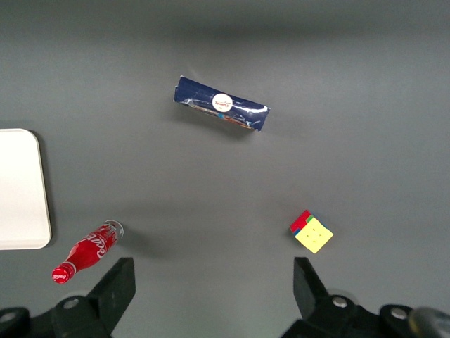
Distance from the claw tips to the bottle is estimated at 41.9 centimeters.
